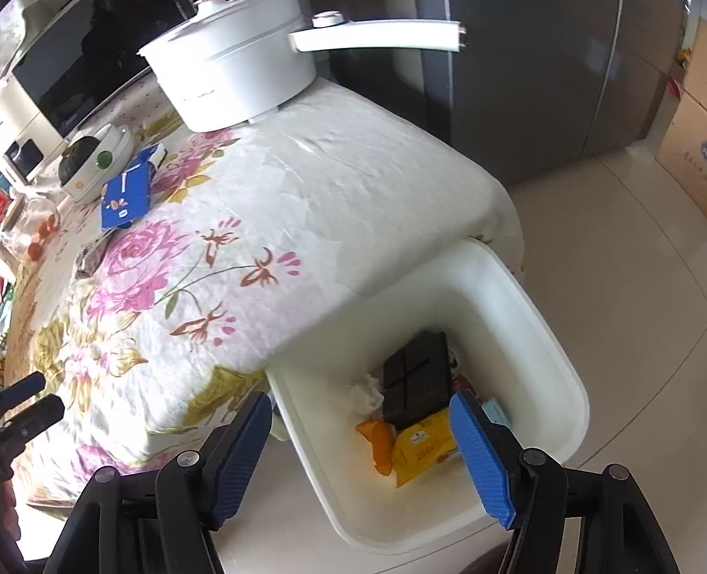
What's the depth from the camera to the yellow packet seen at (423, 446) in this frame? About 14.0 in.
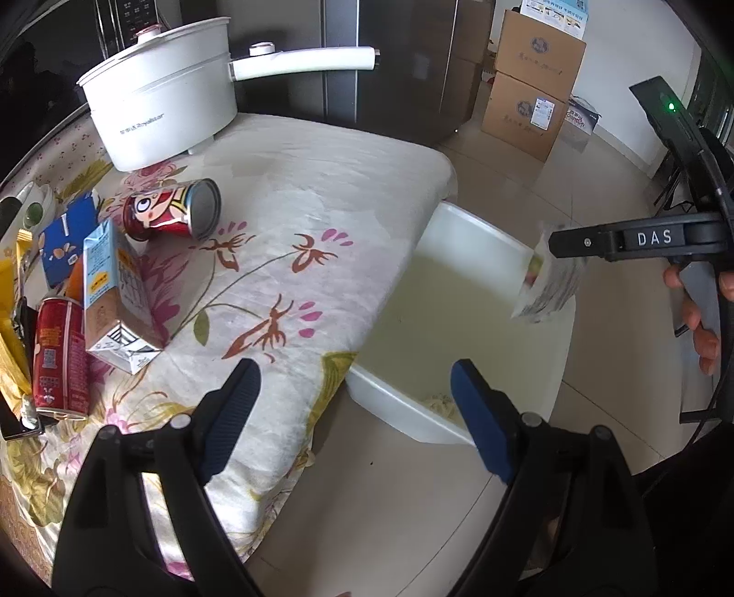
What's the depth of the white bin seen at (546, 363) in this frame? About 9.0 in.
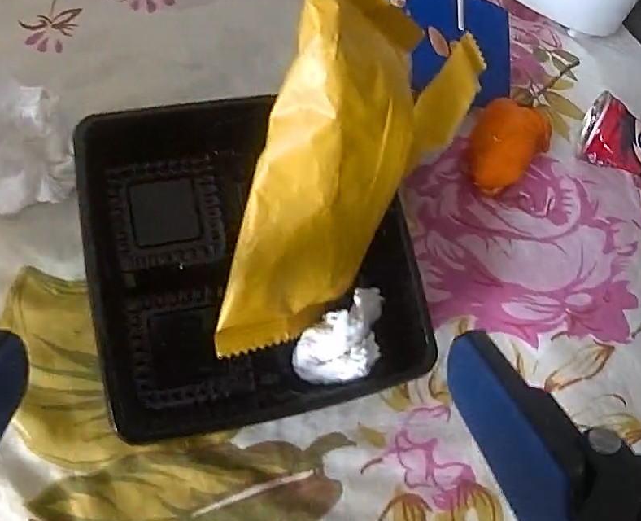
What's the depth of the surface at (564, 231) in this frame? About 10.1 in.
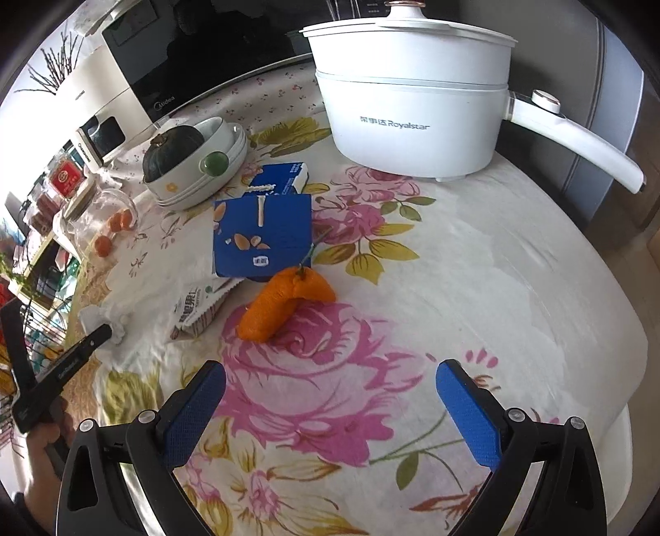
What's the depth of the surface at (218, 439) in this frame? About 6.4 in.
